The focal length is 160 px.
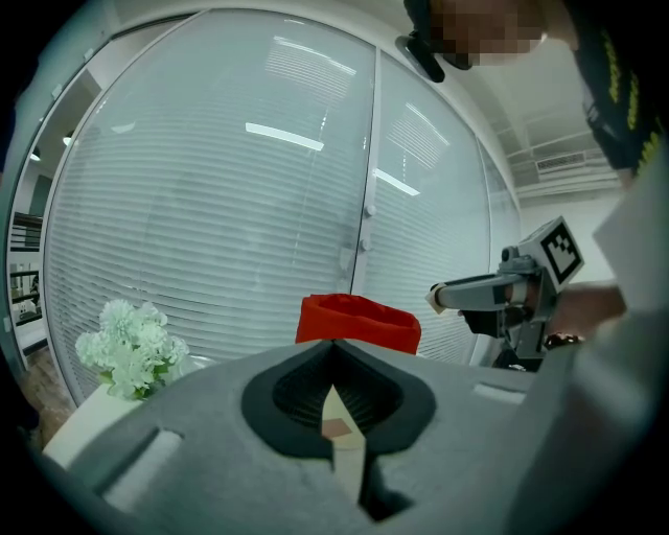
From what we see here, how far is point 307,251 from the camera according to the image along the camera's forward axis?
1.235 feet

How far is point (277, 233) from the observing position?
1.139 ft

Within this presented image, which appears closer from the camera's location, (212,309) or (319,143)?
(212,309)

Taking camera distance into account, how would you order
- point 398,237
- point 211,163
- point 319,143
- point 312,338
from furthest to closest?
point 398,237, point 319,143, point 211,163, point 312,338

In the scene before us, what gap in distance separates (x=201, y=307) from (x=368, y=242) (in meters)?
0.435

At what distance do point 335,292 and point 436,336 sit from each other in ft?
1.856

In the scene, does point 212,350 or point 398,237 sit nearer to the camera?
point 212,350

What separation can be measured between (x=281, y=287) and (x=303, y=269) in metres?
0.068

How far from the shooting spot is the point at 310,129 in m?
0.361

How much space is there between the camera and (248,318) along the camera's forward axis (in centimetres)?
32.5

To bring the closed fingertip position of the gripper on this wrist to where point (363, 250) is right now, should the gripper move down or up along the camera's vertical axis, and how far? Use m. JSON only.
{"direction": "up", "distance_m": 0.093}

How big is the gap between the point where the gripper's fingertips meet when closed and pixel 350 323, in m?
0.053

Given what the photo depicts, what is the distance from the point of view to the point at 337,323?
166 millimetres

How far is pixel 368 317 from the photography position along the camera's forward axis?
30.5cm

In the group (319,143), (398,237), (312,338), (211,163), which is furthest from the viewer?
(398,237)

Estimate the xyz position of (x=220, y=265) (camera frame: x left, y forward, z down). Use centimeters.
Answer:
(25.0, 29.9, 0.2)

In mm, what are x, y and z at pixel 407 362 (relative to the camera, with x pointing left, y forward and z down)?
(-34, 63, 46)

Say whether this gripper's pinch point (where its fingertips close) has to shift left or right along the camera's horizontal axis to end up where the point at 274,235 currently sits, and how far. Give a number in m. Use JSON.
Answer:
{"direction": "left", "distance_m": 0.146}

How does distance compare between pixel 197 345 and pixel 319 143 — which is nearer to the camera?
pixel 197 345

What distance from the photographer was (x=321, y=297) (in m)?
0.281

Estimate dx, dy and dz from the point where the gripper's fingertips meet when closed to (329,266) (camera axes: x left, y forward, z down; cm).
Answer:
(2.0, 29.0, -4.9)

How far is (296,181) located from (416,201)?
424 millimetres

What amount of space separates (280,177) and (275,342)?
1.323 feet

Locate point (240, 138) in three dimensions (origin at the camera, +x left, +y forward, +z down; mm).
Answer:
(232, 293, -315)

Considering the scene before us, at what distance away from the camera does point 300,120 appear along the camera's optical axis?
348 mm

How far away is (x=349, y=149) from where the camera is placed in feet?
1.346

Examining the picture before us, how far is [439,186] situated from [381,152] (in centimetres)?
33.7
